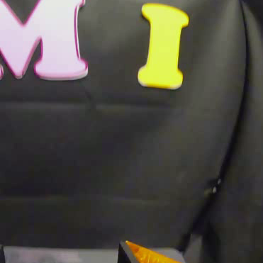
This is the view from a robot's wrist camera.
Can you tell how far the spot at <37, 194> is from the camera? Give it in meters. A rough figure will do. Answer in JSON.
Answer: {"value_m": 0.71}
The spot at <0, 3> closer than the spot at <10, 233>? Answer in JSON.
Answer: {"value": true}
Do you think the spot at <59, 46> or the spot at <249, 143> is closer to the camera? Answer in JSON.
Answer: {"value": "spot at <59, 46>"}
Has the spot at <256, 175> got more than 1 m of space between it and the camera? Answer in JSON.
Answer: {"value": false}
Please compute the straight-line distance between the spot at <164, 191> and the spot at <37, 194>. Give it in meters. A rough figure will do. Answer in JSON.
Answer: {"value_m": 0.49}
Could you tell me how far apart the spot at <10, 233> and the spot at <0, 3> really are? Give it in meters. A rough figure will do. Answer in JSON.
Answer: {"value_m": 0.97}
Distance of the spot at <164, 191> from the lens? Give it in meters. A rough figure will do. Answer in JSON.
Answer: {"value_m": 0.87}
